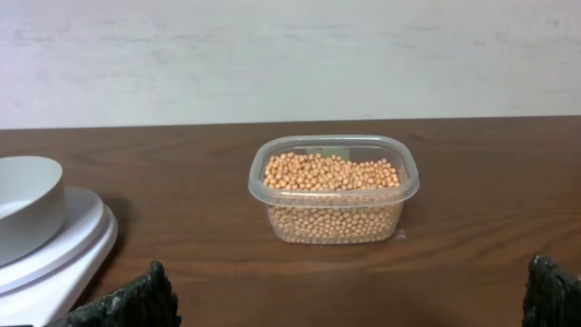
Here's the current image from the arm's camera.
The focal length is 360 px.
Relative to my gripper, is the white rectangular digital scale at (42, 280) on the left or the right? Left, that's it.
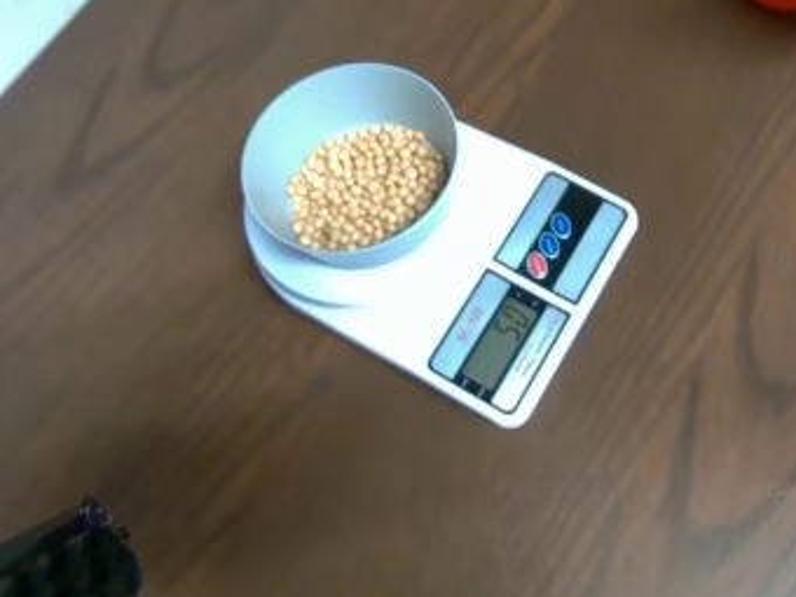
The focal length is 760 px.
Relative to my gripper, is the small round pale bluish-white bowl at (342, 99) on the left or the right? Left, that's it.
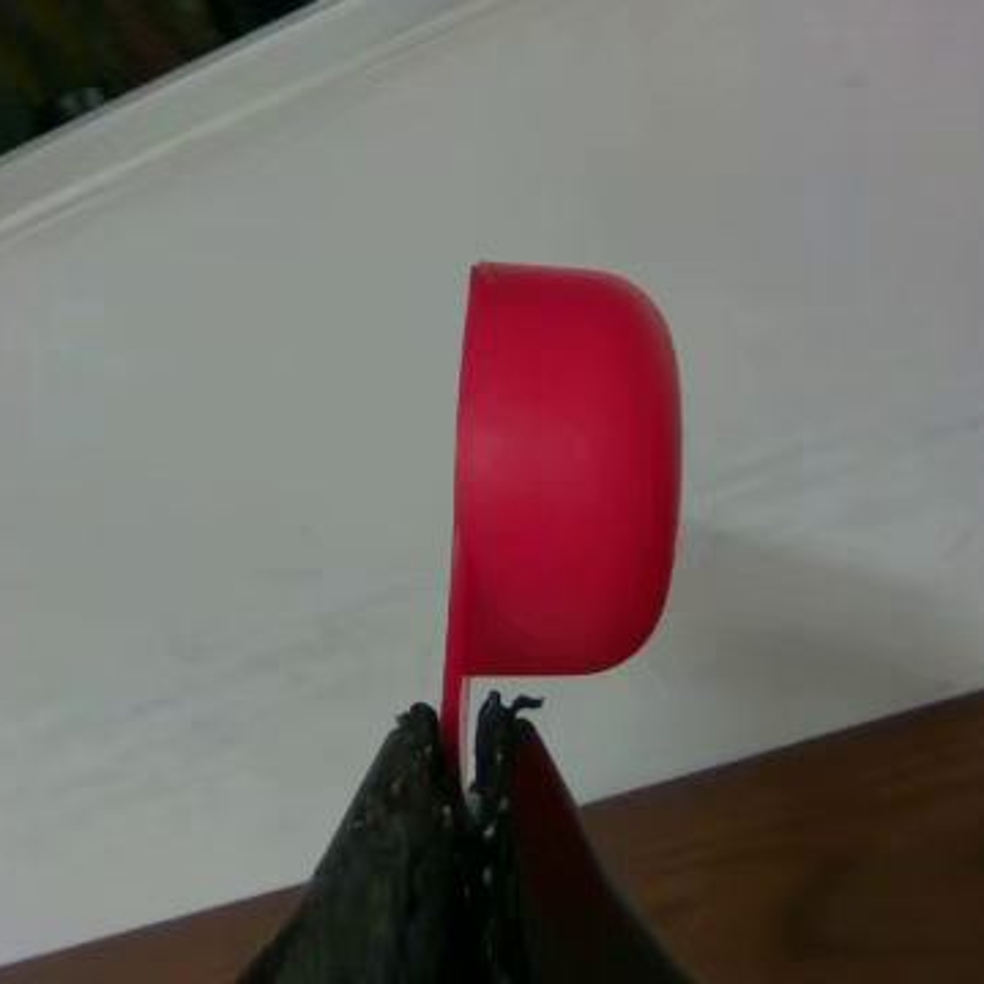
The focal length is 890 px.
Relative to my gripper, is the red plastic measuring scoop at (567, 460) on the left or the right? Right, that's it.
